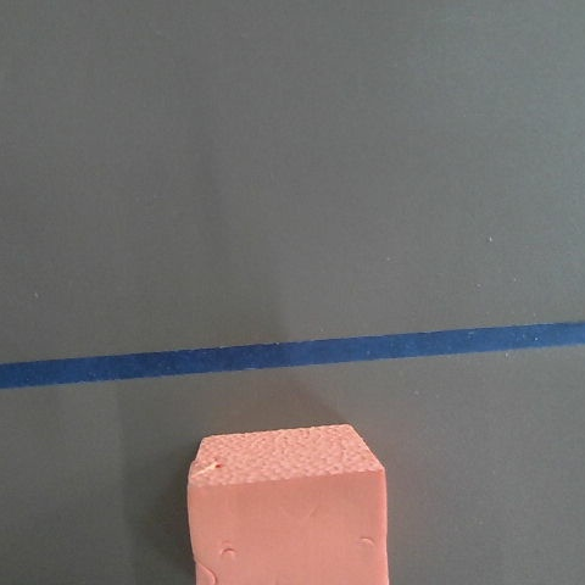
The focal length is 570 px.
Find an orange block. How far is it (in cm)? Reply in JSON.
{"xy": [288, 505], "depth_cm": 16.6}
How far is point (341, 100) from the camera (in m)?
0.229
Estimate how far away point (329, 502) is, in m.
0.167
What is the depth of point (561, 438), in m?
0.233
